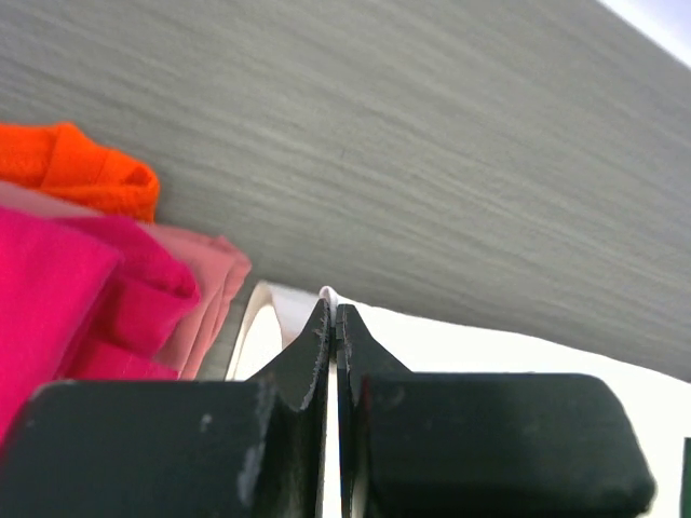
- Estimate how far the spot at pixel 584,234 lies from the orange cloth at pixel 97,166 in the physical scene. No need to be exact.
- 32 cm.
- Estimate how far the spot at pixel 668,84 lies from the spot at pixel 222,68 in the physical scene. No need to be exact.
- 39 cm.
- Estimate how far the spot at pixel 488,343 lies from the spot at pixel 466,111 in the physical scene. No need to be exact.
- 16 cm.
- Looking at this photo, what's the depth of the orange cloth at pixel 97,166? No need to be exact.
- 19 cm.
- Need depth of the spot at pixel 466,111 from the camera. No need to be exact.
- 29 cm.
